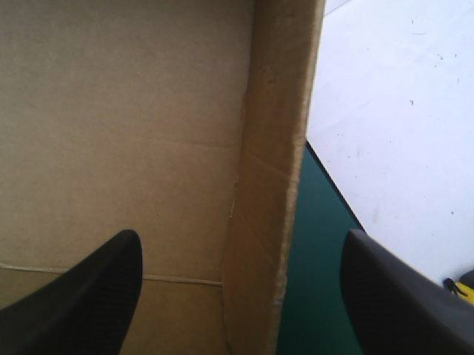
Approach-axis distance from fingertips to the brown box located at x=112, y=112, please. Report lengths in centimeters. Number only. 9.2
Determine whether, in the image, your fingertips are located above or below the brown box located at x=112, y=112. below
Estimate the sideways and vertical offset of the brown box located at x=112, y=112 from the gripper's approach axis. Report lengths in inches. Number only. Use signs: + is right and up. -2.7, 1.1
